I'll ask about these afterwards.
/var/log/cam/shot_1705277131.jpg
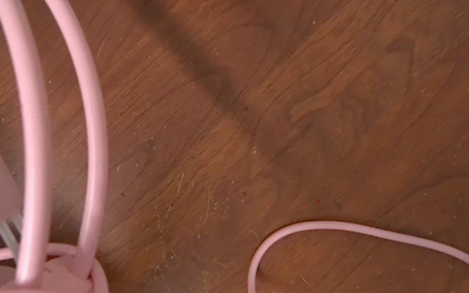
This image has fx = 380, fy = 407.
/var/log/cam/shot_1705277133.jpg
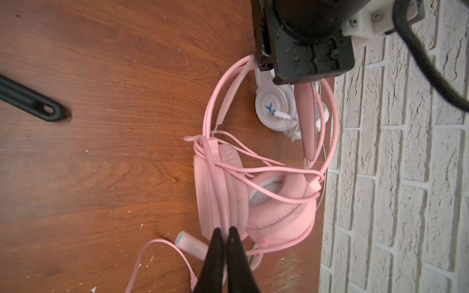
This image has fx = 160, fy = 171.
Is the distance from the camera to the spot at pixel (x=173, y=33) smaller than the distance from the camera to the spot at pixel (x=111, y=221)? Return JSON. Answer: {"estimate": false}
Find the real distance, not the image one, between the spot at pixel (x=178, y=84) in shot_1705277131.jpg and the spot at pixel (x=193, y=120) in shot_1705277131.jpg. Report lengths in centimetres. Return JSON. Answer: {"estimate_cm": 2.2}
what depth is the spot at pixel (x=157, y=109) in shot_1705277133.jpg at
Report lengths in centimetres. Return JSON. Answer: {"estimate_cm": 25.4}
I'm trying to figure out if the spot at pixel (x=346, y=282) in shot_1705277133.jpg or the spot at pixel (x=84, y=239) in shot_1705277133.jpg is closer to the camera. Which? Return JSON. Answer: {"estimate": "spot at pixel (x=84, y=239) in shot_1705277133.jpg"}
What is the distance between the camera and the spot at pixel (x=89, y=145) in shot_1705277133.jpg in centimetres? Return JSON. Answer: {"estimate_cm": 21.1}
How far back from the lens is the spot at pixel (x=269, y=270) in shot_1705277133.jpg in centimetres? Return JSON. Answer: {"estimate_cm": 40.5}
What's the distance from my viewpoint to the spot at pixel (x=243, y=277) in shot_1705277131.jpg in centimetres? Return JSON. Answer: {"estimate_cm": 21.6}
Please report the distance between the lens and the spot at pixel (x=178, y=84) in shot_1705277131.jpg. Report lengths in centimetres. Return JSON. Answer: {"estimate_cm": 22.0}
